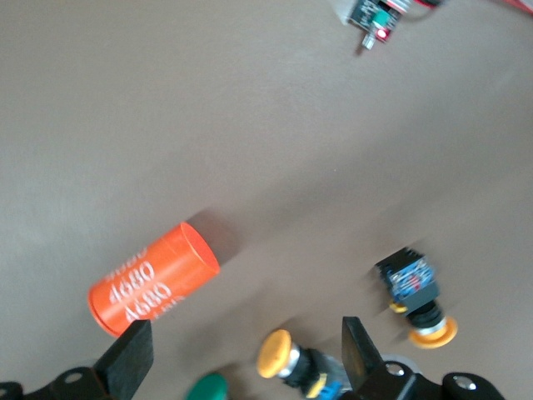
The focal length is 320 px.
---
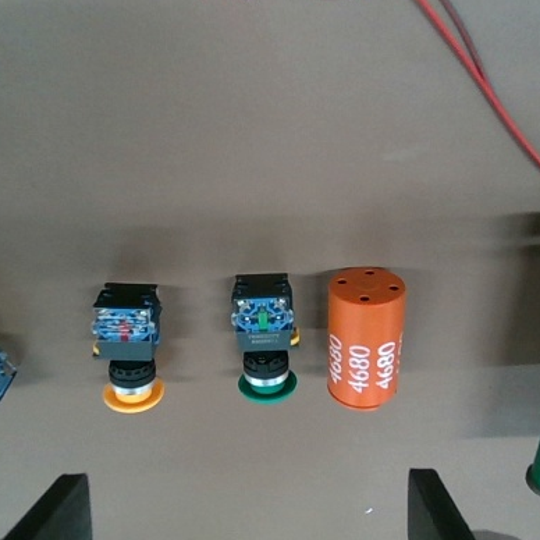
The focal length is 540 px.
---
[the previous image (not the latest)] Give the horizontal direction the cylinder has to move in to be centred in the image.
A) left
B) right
B
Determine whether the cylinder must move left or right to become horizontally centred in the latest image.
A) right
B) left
B
